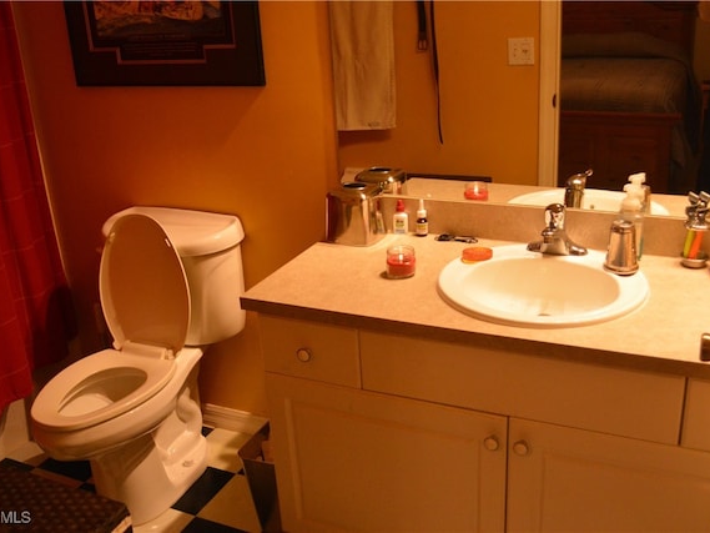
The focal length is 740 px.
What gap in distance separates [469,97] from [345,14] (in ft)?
1.32

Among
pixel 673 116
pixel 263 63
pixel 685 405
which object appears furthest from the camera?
pixel 263 63

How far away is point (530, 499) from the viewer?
5.17ft

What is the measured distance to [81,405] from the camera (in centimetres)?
216

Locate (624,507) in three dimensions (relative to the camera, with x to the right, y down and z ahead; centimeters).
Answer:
(54, 48, 149)

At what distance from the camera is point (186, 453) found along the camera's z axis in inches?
92.1

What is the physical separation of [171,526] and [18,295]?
0.89 metres

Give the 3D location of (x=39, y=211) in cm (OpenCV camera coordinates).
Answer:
(-105, -18, 245)

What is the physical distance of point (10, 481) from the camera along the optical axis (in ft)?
4.19

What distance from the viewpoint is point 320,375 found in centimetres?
170

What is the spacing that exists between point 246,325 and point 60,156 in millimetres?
845

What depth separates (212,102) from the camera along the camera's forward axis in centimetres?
218

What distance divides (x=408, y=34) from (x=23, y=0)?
1.27 metres

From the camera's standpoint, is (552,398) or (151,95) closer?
(552,398)

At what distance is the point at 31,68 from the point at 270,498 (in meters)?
1.56

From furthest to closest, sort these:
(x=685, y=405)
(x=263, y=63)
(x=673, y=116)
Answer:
(x=263, y=63) > (x=673, y=116) > (x=685, y=405)

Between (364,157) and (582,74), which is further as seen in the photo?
(364,157)

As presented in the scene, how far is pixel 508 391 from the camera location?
4.94ft

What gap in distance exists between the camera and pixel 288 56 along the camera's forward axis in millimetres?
2025

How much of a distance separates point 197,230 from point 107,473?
2.47ft

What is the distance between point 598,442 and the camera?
146 centimetres

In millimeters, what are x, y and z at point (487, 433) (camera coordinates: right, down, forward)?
(277, 350, 1559)
